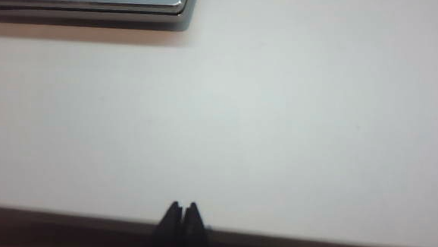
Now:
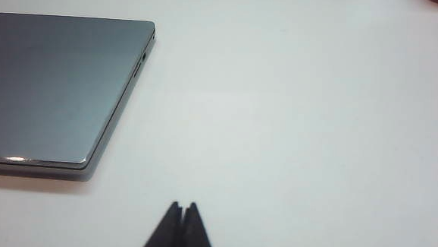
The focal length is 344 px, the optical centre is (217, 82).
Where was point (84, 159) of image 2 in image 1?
[179, 1]
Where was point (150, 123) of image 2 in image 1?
out of view
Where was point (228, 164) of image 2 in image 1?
[373, 4]
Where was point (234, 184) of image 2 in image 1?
[386, 29]
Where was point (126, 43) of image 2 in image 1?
out of view
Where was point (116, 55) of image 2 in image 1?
out of view
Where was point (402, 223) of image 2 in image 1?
out of view
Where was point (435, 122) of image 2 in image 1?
out of view
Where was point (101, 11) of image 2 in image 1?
out of view
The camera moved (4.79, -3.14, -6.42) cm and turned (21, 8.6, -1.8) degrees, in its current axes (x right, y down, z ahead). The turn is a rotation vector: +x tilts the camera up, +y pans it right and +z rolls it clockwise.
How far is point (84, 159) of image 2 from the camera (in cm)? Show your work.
Match in image 1: (179, 1)
Lens distortion: small
Without the rotation = (179, 1) rotated by (-21, -8.6, 1.8) degrees = (127, 127)
Disparity in x = 127 - 84 = 43 px
Pixels from centre = 127 - 217 = -90 px
Depth = (focal length × move right - pixels from centre × move ahead) / disparity = (344 × 4.79 - (-90) × (-6.42)) / 43 = (1647.76 - 577.8) / 43 = 1069.96 / 43 = 24.9 cm
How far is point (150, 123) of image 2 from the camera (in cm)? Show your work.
Match in image 1: out of view, so can't triangulate
Estimated depth ≈ 30.6 cm
